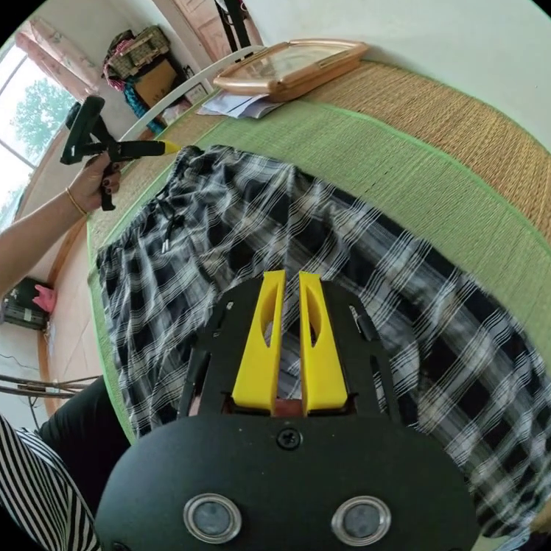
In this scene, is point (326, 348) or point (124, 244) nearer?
point (326, 348)

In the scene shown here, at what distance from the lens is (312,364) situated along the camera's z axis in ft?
0.224

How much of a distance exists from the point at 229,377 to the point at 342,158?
307 mm

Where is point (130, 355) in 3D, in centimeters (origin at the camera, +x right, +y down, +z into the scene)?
(-24.2, 12.8, 28.0)

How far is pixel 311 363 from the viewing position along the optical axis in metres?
0.068

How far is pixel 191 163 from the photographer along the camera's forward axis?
0.346 m

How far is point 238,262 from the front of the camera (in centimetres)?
26.4

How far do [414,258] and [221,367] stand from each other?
20.6 cm

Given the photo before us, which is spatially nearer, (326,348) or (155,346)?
(326,348)

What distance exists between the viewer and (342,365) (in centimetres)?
6.7

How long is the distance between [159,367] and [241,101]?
0.563m

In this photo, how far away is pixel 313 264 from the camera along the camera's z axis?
8.93 inches

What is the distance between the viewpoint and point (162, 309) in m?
0.285

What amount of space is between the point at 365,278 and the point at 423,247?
7.3 centimetres

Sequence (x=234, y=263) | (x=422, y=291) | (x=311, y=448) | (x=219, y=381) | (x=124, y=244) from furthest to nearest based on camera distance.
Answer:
1. (x=124, y=244)
2. (x=234, y=263)
3. (x=422, y=291)
4. (x=219, y=381)
5. (x=311, y=448)

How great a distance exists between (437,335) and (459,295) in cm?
4.8

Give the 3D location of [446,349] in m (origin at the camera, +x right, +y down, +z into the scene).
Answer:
(0.160, 0.069, 0.146)

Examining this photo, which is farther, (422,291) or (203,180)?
(203,180)

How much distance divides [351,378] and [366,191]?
9.45 inches

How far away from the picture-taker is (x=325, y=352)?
0.072m

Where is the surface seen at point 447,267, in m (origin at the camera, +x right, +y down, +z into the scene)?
(0.178, -0.010, 0.169)

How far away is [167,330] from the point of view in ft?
0.892

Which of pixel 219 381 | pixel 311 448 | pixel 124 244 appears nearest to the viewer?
pixel 311 448
